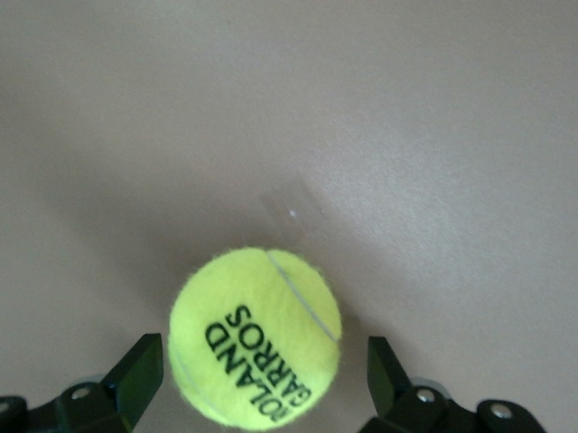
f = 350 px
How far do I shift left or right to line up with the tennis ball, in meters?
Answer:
left 0.001 m
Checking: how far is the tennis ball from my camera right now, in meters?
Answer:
about 0.114 m
